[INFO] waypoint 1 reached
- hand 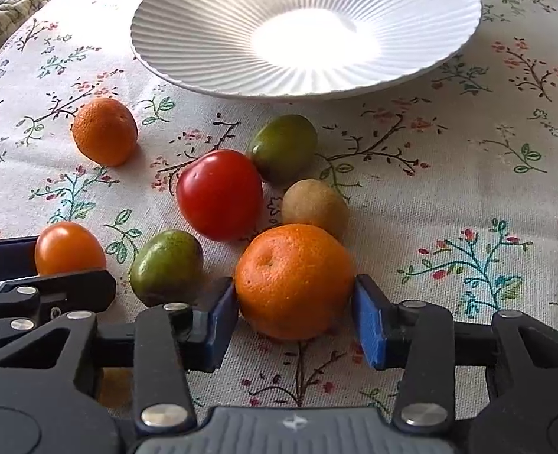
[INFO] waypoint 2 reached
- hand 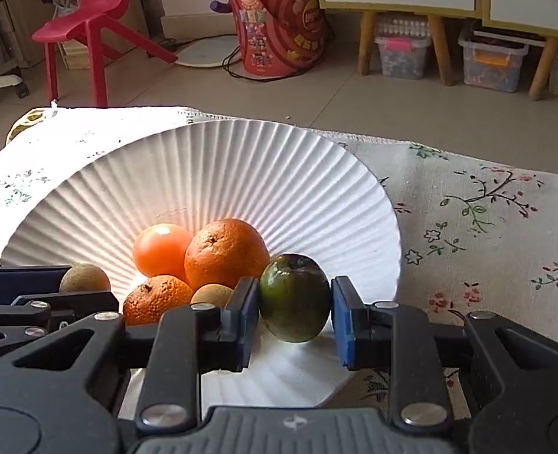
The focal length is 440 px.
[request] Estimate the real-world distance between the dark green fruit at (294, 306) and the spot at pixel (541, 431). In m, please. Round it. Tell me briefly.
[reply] Roughly 0.09 m.
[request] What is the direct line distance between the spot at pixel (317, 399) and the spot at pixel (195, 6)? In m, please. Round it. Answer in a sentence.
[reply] I'd say 1.58 m.
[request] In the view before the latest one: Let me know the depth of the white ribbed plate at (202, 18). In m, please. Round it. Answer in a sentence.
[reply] I'd estimate 0.26 m.
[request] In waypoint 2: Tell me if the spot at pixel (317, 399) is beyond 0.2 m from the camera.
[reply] No.
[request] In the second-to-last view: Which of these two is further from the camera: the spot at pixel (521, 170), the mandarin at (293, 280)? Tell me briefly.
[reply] the spot at pixel (521, 170)
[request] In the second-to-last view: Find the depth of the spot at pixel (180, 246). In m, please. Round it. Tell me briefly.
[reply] Somewhere near 0.17 m.
